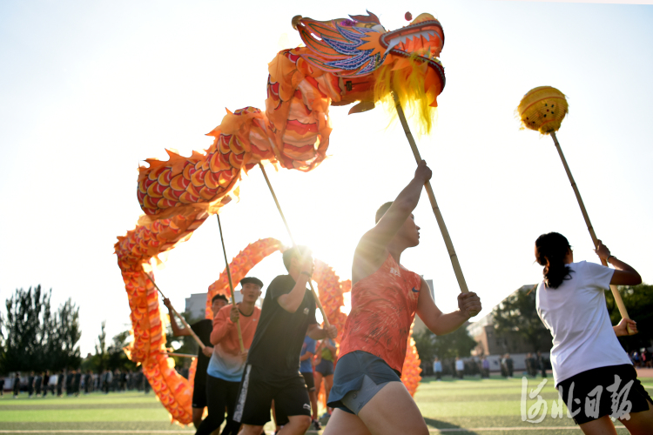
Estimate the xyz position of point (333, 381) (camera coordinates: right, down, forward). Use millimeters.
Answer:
(34, 751, 2059)

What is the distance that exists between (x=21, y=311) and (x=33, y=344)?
5.24m

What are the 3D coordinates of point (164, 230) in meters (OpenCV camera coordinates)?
(-1.91, 0.16, 5.34)

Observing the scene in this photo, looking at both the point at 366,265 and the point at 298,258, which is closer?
the point at 366,265

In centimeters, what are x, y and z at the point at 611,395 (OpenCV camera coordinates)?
(148, 93, 234)

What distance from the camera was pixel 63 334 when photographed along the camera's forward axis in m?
53.7

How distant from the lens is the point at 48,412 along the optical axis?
39.8 feet

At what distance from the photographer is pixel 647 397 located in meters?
2.40

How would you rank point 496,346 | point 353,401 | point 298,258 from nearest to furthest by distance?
point 353,401
point 298,258
point 496,346

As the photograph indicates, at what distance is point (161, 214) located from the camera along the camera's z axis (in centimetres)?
461

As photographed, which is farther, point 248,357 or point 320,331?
point 320,331

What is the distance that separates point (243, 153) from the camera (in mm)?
3781

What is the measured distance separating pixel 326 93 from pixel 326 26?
42cm

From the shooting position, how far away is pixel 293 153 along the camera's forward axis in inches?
133

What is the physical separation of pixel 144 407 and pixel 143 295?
27.4 feet

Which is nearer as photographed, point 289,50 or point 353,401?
point 353,401

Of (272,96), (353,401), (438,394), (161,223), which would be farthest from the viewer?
(438,394)

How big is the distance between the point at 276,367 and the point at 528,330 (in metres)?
50.7

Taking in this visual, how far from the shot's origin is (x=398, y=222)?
79.7 inches

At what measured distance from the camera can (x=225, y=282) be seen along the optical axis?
24.4ft

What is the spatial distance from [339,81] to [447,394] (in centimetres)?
1267

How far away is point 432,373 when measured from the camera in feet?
138

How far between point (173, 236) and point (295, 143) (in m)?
2.67
